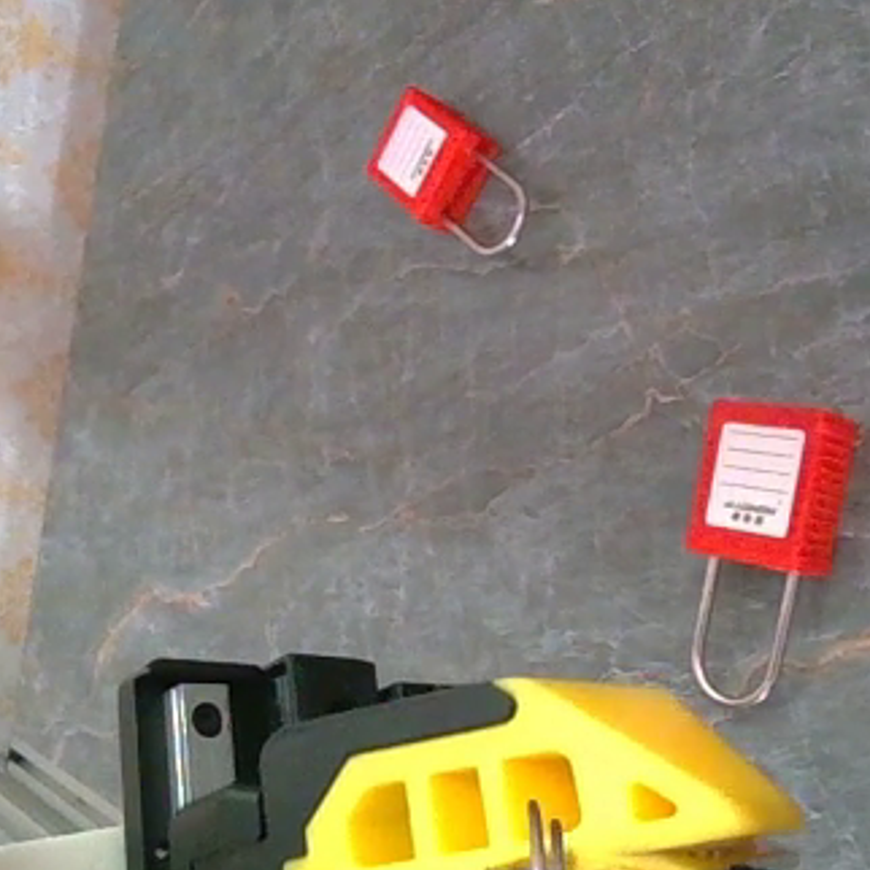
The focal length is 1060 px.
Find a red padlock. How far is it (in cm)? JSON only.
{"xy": [433, 166], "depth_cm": 39.5}
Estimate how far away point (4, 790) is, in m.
0.653
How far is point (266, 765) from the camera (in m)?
0.154
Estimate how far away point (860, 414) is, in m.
0.299
